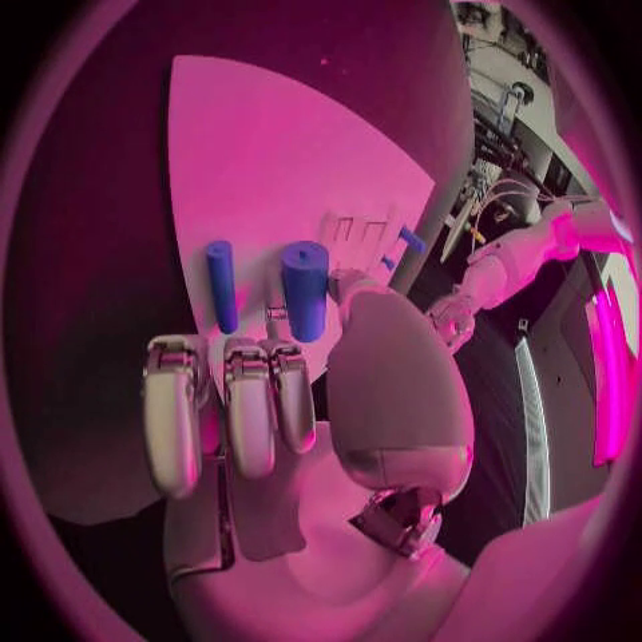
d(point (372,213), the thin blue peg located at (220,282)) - 16.8 centimeters
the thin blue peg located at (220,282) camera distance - 8.8 centimeters
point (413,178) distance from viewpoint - 20.3 centimeters
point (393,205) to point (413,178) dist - 5.6 centimeters
